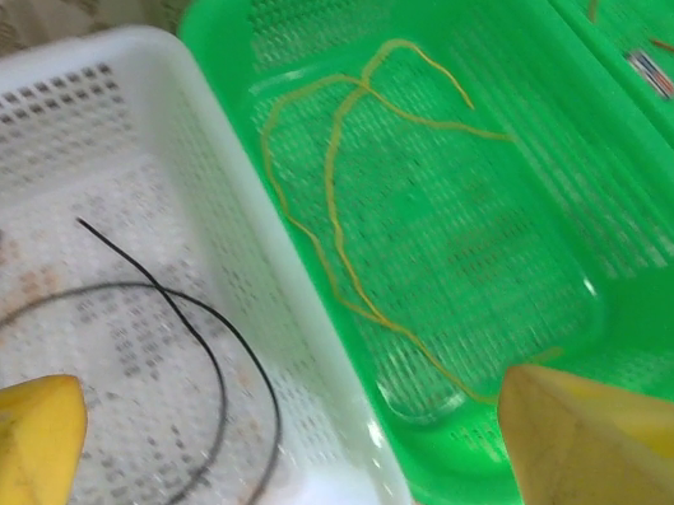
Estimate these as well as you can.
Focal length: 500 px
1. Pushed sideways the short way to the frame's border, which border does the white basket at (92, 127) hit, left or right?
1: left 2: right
1: left
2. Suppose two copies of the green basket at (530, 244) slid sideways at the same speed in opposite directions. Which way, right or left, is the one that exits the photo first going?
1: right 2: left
1: right
